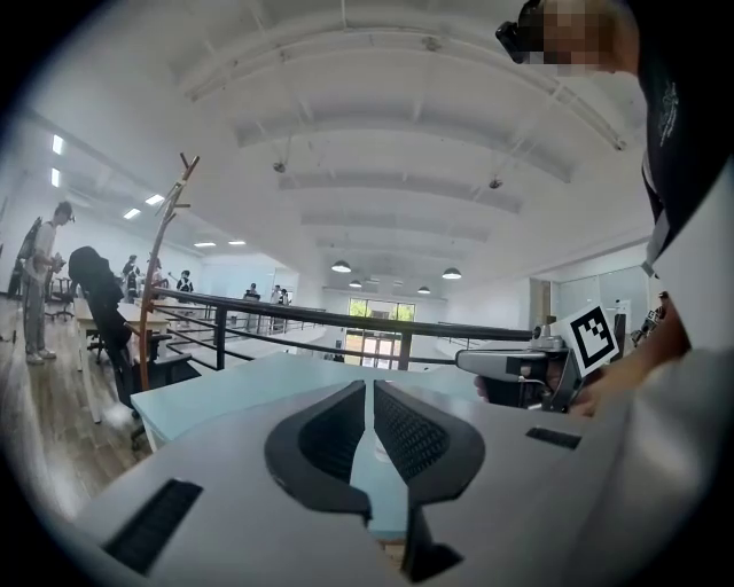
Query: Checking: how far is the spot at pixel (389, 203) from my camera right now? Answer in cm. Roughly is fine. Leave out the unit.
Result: 405
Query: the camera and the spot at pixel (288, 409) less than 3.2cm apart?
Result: No
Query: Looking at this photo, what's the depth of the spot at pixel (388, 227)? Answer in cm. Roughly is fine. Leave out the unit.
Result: 470
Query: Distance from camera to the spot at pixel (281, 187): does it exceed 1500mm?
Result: Yes
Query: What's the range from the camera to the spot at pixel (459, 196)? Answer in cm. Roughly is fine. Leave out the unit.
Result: 326
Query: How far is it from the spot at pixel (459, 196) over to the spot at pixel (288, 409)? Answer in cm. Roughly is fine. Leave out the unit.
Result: 441
